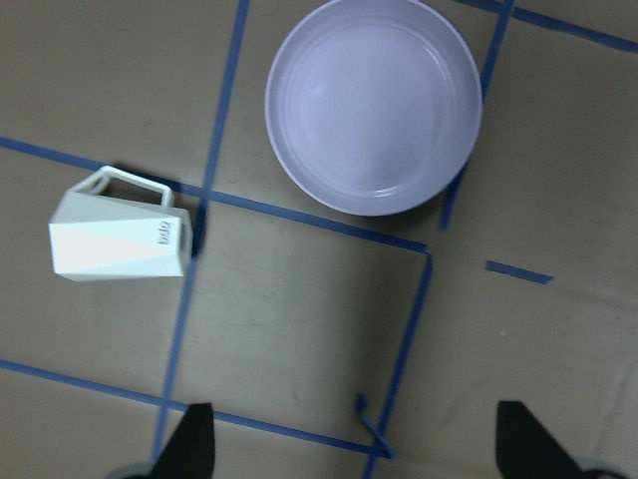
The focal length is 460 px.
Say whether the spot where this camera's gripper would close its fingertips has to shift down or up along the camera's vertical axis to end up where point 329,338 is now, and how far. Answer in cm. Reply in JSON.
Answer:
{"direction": "down", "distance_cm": 4.9}

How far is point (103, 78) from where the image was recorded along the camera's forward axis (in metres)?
0.446

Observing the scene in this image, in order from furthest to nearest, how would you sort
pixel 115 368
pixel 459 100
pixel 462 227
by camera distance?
1. pixel 115 368
2. pixel 462 227
3. pixel 459 100

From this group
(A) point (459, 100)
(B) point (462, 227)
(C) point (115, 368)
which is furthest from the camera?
(C) point (115, 368)

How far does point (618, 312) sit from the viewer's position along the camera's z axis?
49.1 cm

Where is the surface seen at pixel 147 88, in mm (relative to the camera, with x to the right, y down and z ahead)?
(-171, -146, 448)

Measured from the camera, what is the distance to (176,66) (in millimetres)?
444

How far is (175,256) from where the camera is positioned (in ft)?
1.371

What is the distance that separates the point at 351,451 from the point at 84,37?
0.513 m

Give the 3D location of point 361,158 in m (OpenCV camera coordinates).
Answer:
(0.037, -0.079, 0.454)

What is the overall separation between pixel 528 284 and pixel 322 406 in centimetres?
25.9

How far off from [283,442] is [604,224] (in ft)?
1.369

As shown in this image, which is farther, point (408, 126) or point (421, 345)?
point (421, 345)

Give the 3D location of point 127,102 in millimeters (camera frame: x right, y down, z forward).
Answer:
(-192, -133, 450)

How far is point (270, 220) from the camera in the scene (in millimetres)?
472

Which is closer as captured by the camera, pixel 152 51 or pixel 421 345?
pixel 152 51

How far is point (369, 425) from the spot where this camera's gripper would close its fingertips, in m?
0.386

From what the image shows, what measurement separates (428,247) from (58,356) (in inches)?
16.41

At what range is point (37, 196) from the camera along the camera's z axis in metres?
0.469

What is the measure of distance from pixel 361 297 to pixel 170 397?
0.786 ft

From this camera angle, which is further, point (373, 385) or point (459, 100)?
point (373, 385)

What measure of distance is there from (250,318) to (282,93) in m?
0.234

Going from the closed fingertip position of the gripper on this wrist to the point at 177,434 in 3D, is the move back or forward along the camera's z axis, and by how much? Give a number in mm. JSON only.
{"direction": "back", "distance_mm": 37}

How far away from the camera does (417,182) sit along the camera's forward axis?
0.451 m

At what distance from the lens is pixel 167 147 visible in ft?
1.504

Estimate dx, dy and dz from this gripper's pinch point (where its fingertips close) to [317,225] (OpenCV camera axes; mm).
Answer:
(-18, -73, 313)

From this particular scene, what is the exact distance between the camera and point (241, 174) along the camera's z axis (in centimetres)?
46.4
